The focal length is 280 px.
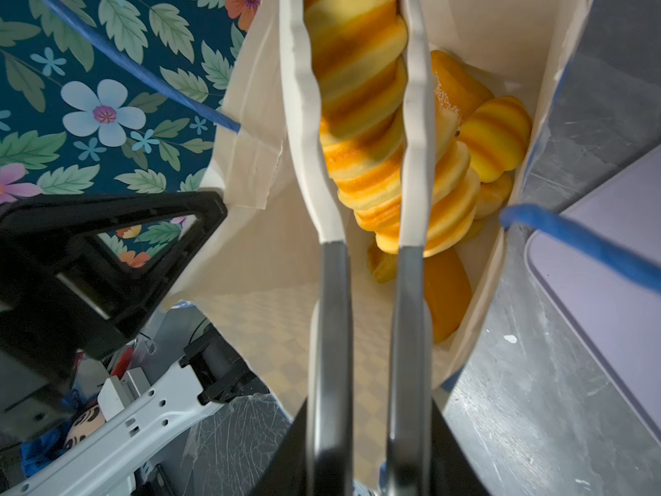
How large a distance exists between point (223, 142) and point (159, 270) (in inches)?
2.95

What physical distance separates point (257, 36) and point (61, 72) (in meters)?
0.368

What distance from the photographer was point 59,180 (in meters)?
0.441

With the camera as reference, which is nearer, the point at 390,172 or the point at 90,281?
the point at 390,172

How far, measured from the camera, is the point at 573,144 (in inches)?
10.81

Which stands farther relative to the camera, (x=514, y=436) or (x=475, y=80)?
(x=514, y=436)

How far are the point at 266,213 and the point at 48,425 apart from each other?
0.445 feet

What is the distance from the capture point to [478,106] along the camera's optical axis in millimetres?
269

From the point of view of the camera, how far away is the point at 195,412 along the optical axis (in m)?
0.328

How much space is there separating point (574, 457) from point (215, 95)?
0.673 meters

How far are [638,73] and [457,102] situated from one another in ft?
0.636

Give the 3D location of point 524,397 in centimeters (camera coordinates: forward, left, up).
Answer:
(29.8, -22.4, -16.2)

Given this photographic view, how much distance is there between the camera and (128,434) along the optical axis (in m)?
0.320

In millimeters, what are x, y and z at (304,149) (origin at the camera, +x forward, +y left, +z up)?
(86, 7, 28)

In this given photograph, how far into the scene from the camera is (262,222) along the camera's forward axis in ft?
0.663

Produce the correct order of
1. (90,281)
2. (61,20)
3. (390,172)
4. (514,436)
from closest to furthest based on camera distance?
1. (390,172)
2. (90,281)
3. (514,436)
4. (61,20)

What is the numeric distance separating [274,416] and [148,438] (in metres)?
0.198

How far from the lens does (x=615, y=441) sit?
255 millimetres

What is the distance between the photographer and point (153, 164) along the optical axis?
0.500 meters

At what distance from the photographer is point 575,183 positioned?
27.4 centimetres

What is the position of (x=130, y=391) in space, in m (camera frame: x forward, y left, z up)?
(0.631, 0.398, -0.271)

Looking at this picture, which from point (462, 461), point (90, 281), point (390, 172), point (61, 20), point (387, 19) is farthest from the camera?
point (61, 20)

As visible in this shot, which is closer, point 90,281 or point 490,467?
point 90,281
